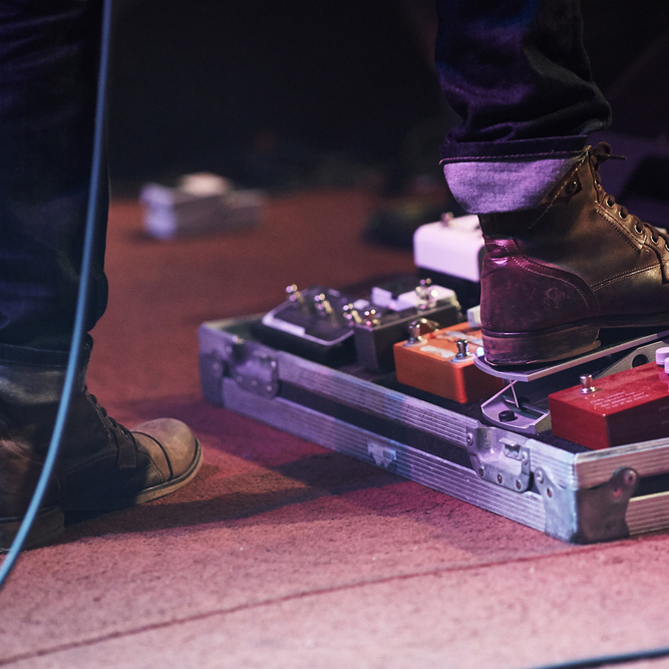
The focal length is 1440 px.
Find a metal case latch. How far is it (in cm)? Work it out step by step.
Pixel: (500, 457)
Opposite edges: (468, 430), (530, 483)
Apparent size = √((530 - 468)² + (483 - 430)²) = 82 px
True size ≈ 7.8 cm
Depth = focal length · true size / apparent size = 1440 · 7.8 / 82 = 137.0 cm
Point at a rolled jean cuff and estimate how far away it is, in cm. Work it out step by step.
Pixel: (508, 172)
Opposite edges: (446, 183), (578, 157)
Apparent size = √((578 - 446)² + (183 - 157)²) = 135 px
True size ≈ 12.4 cm
Depth = focal length · true size / apparent size = 1440 · 12.4 / 135 = 132.3 cm
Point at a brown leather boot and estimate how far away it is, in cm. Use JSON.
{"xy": [605, 272], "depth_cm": 139.7}
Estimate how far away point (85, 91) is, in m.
1.394
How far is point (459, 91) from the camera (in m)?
1.343
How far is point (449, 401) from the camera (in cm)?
149.8
